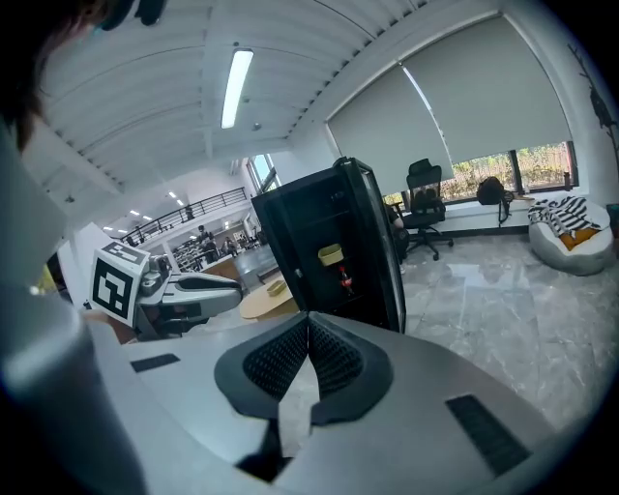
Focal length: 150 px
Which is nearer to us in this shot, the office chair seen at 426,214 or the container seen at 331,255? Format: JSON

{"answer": "container"}

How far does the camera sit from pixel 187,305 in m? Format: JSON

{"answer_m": 0.13}

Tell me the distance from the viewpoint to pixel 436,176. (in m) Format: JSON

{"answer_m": 1.31}

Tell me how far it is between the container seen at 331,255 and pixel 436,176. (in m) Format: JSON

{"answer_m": 1.77}

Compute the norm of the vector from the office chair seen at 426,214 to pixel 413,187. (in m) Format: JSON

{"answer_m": 0.42}

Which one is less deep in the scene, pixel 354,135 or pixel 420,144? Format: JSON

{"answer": "pixel 420,144"}

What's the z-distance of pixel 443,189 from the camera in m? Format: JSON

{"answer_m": 1.48}

